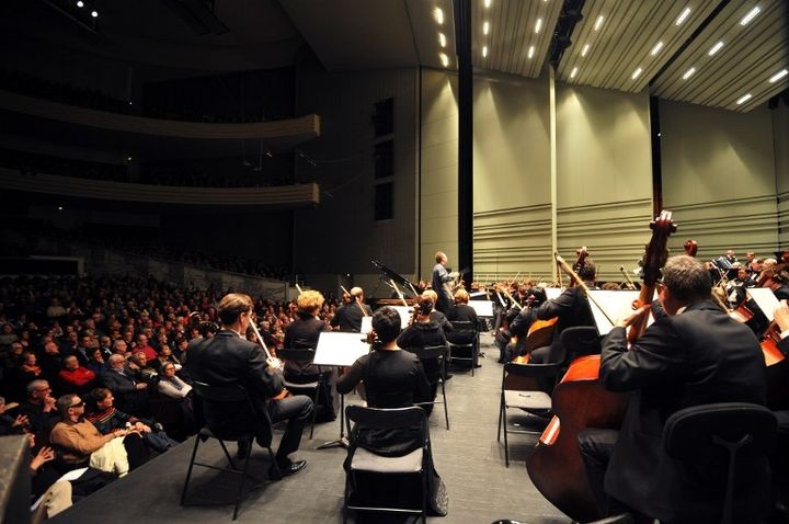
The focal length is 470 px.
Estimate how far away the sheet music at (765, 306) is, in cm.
313.3
